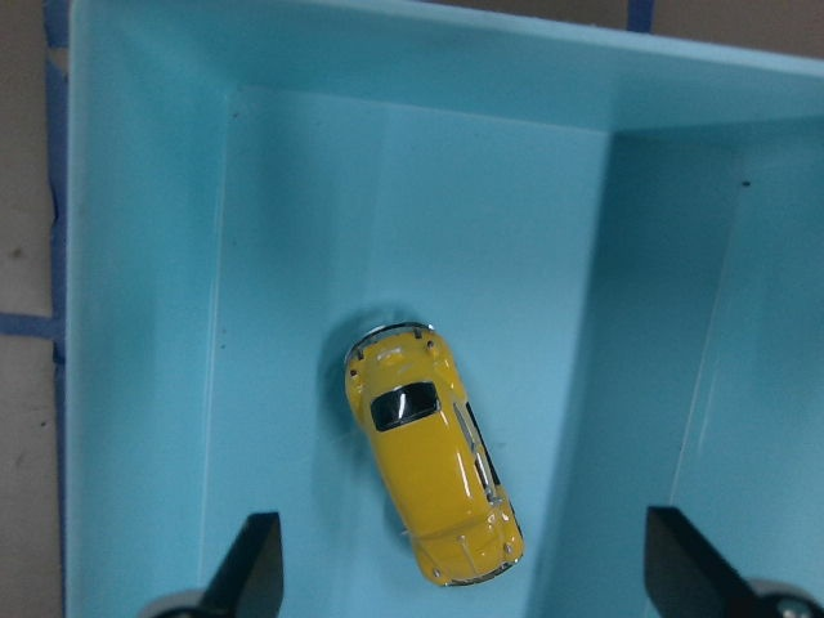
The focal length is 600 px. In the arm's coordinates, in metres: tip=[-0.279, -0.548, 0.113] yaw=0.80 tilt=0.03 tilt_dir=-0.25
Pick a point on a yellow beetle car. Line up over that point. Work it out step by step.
Yellow beetle car: pixel (404, 389)
Going straight down, the gripper lands at: (443, 435)
Error right in the image ~ -0.014 m
Error up in the image ~ 0.017 m
Image right, in the arm's axes = (cos(yaw), sin(yaw)) = (cos(0.80), sin(0.80)) = (0.697, 0.717)
Image up, in the arm's axes = (-sin(yaw), cos(yaw)) = (-0.717, 0.697)
Move = error right * image right + error up * image up = -0.014 * (0.697, 0.717) + 0.017 * (-0.717, 0.697) = (-0.022, 0.002) m
Goal = tip + move = (-0.279, -0.548) + (-0.022, 0.002) = (-0.301, -0.546) m
Length of the move = sqrt((-0.022)**2 + 0.002**2) = 0.022 m
Lined up before the move (within 0.02 m)? 0.022 >= 0.02, so no
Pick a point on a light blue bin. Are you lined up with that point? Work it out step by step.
Light blue bin: pixel (594, 202)
Going straight down, the gripper lands at: (443, 435)
Error right in the image ~ 0.069 m
Error up in the image ~ 0.091 m
Image right, in the arm's axes = (cos(yaw), sin(yaw)) = (cos(0.80), sin(0.80)) = (0.697, 0.717)
Image up, in the arm's axes = (-sin(yaw), cos(yaw)) = (-0.717, 0.697)
Move = error right * image right + error up * image up = 0.069 * (0.697, 0.717) + 0.091 * (-0.717, 0.697) = (-0.017, 0.113) m
Goal = tip + move = (-0.279, -0.548) + (-0.017, 0.113) = (-0.296, -0.435) m
Length of the move = sqrt((-0.017)**2 + 0.113**2) = 0.114 m
Lined up (within 0.02 m)? 0.114 >= 0.02, so no
